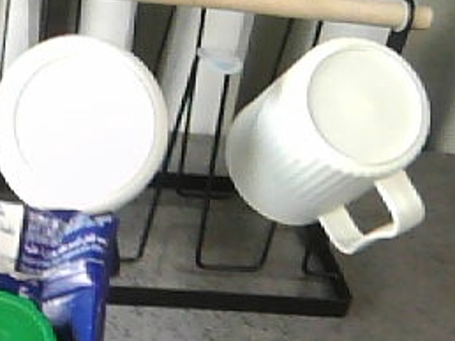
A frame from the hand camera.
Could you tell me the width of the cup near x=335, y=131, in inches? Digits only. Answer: 4.4
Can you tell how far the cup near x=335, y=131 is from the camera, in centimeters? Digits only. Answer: 43.4
